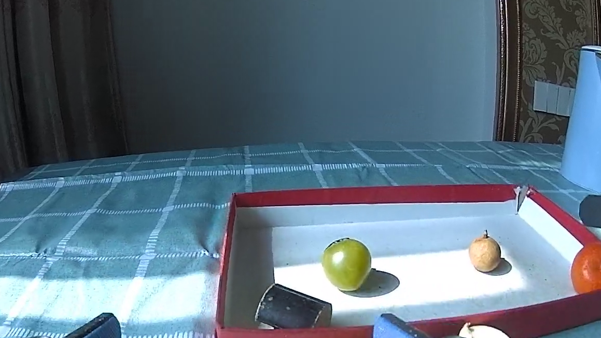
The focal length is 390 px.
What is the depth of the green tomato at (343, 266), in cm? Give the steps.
Actual size: about 3.5 cm
Opposite edges: (329, 281), (365, 245)
Apparent size = sqrt((365 - 329)^2 + (281 - 245)^2) = 51 px
Distance from the camera = focal length * actual size / apparent size = 390 * 3.5 / 51 = 26.8 cm
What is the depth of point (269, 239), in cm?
33.8
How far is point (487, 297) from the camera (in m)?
0.240
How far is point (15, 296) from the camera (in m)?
0.264
